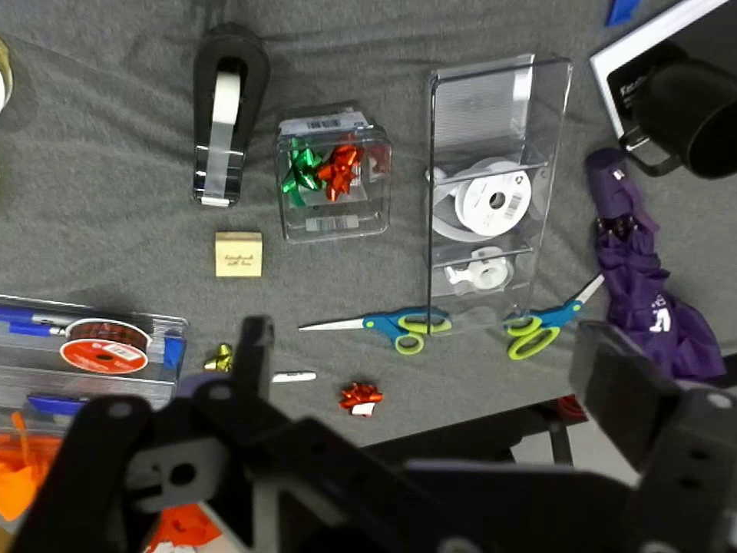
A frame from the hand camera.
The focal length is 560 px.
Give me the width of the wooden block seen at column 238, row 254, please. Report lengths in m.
0.054 meters

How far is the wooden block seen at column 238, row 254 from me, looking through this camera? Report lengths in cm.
63.9 centimeters

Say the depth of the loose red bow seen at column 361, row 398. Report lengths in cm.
83.9 centimeters

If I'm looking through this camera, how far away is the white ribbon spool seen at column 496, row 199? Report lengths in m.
0.630 meters

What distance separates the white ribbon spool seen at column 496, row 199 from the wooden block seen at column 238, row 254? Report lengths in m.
0.296 meters

